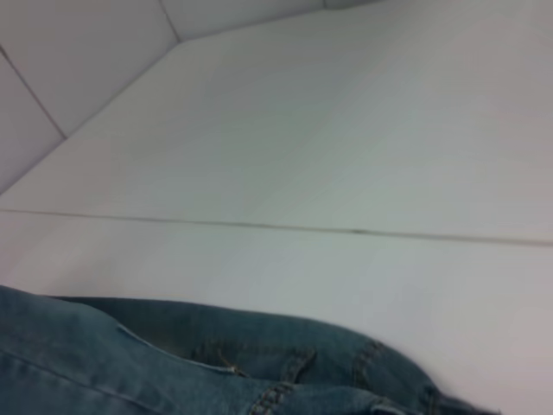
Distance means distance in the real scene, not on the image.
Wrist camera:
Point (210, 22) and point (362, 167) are 726 mm apart.
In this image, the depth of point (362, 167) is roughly 562 mm.
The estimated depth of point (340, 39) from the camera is 870 mm.
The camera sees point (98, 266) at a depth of 610 mm.
